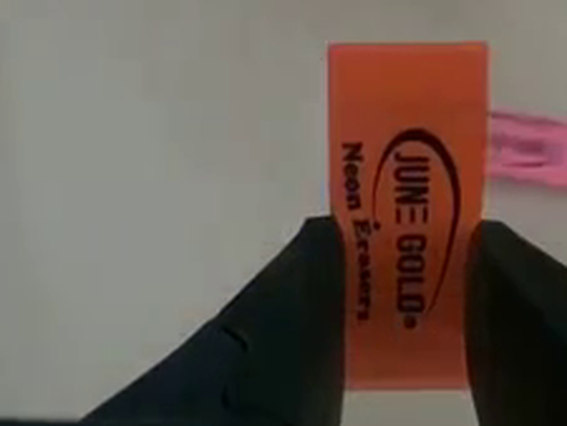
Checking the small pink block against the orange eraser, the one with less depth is the orange eraser.
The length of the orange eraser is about 1.8 in.
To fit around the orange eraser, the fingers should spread 0.7 in.
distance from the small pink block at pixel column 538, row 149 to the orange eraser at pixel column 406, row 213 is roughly 5.3 in
